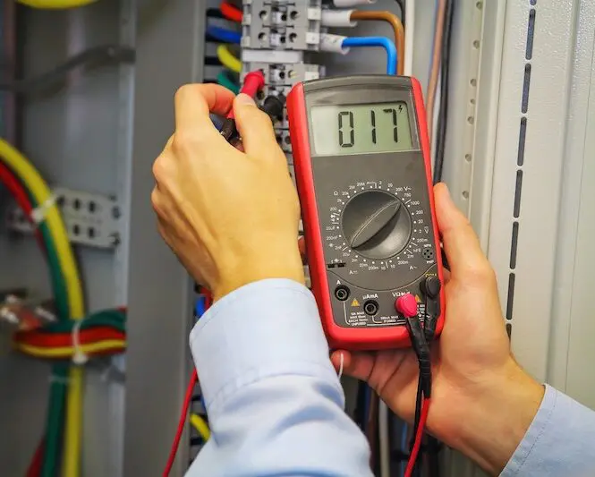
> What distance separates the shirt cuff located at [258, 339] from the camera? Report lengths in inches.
21.8 inches
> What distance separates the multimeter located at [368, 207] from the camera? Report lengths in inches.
25.8 inches
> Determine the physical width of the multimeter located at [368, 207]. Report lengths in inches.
3.7 inches
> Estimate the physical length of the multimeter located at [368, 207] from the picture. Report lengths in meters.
0.194 meters
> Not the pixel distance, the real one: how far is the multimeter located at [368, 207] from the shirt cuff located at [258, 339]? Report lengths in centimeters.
15.3 centimeters
